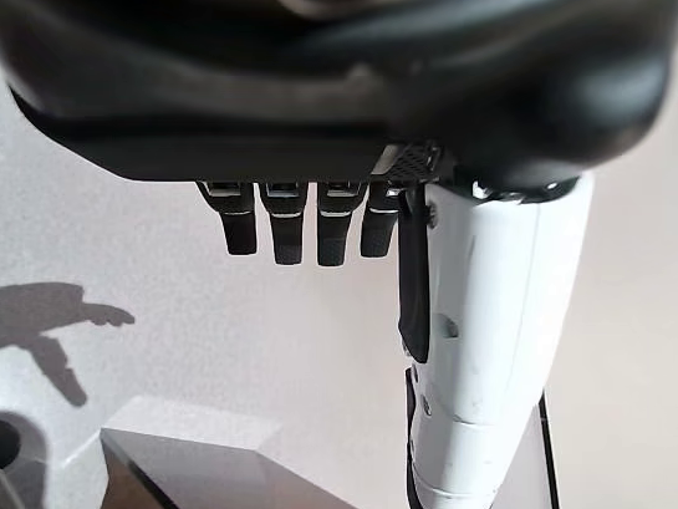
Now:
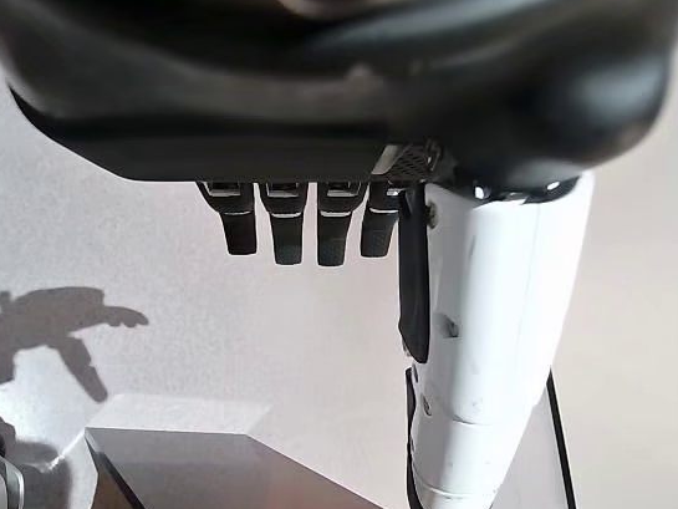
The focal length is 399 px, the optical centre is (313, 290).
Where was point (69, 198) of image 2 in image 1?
[109, 197]
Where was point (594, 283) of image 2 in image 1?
[595, 330]
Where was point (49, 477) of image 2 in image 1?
[60, 475]
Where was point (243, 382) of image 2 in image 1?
[256, 397]
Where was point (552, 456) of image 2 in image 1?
[546, 502]
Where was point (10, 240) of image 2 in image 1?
[50, 232]
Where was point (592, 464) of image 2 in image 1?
out of view
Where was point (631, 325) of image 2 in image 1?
[631, 375]
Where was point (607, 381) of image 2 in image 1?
[605, 430]
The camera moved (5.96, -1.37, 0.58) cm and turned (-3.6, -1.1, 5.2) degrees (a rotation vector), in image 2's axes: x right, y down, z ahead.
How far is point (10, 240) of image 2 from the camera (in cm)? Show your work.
Match in image 1: (50, 232)
Lens distortion: small
With the camera's turn undone = (50, 232) rotated by (3.6, 1.1, -5.2) degrees = (53, 231)
Shift in x = 53 − 10 = 43 px
Pixels from centre = 53 − 313 = -260 px
Depth = (focal length × move right − pixels from centre × move ahead) ÷ shift = (399 × 5.96 − (-260) × 0.58) ÷ 43 = (2378.04 − (-150.8)) ÷ 43 = 2528.84 ÷ 43 = 58.8 cm
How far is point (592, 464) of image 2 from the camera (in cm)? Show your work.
Match in image 1: out of view, so can't triangulate
Estimated depth ≈ 149.8 cm
